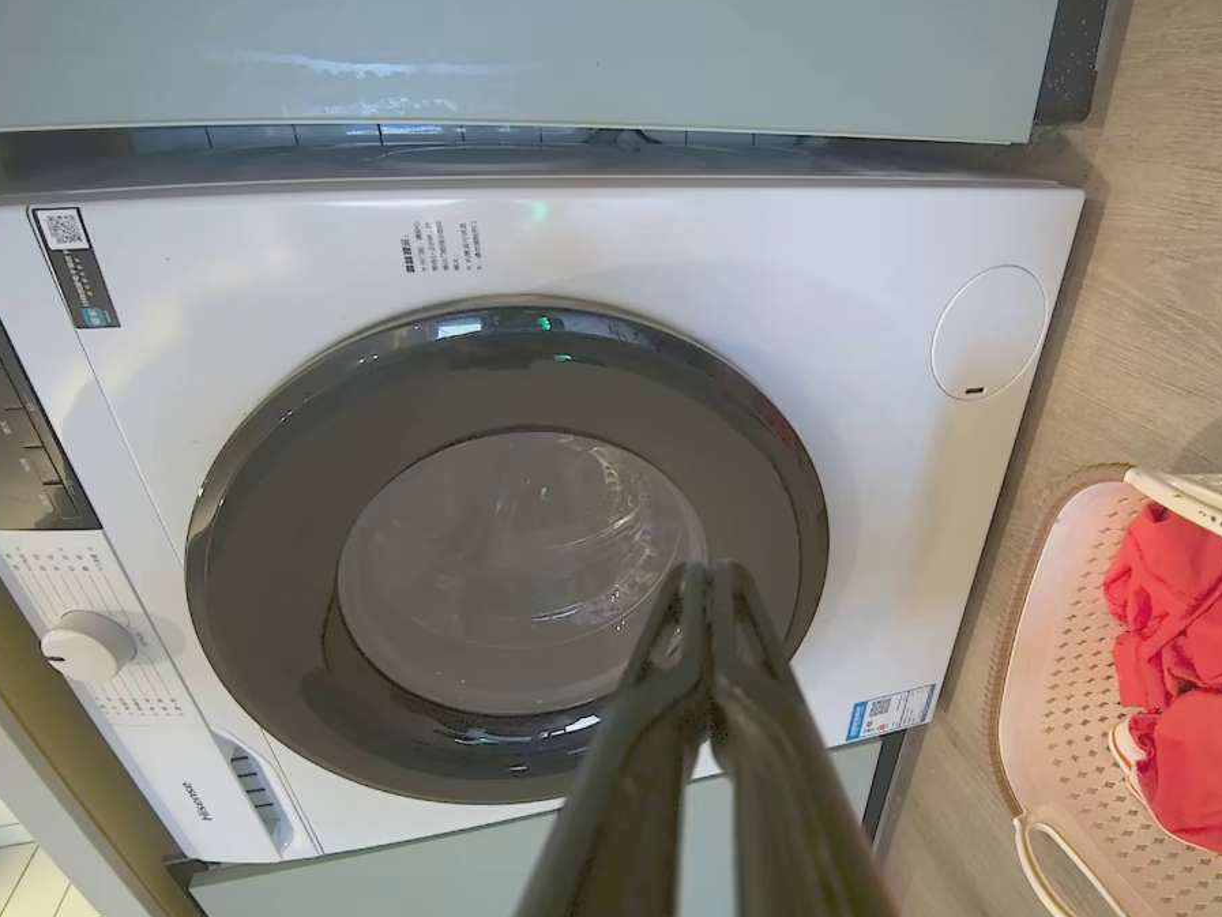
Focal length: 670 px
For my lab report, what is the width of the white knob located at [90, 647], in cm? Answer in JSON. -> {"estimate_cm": 5.2}
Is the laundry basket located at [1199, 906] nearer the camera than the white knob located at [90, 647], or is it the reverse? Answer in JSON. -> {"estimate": "laundry basket"}
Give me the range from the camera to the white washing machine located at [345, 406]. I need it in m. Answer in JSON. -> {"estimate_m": 0.416}
